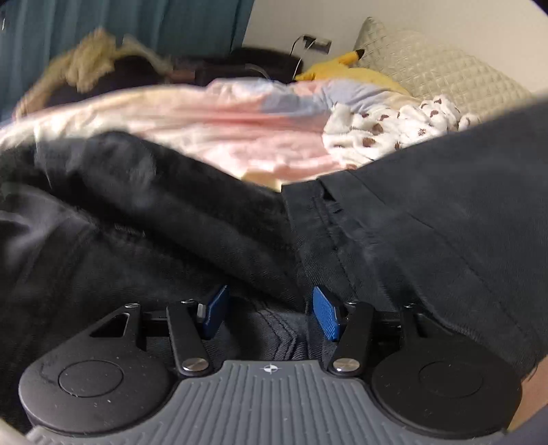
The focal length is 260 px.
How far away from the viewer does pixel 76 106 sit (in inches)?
12.95

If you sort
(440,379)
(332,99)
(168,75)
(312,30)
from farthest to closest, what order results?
(312,30) → (168,75) → (332,99) → (440,379)

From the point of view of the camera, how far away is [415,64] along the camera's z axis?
2.704 ft

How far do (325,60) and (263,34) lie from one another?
0.566 m

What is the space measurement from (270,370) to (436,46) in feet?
4.184

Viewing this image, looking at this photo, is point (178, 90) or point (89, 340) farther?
point (178, 90)

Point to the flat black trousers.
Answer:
[171, 240]

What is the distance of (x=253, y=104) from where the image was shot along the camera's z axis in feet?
1.377

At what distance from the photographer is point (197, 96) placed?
0.407 meters

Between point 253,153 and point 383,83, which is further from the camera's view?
point 383,83

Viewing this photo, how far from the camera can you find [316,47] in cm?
119.2

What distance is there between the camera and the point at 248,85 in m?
0.489

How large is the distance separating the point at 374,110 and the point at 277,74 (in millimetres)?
760

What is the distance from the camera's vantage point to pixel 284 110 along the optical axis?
1.439 feet

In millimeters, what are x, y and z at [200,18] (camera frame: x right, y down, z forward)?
(-461, -1338, 1178)

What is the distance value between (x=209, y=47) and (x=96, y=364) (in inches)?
73.98

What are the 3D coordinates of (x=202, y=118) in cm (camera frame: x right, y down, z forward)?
(-11.3, -17.9, 38.0)

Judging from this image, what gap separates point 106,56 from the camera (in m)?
0.737
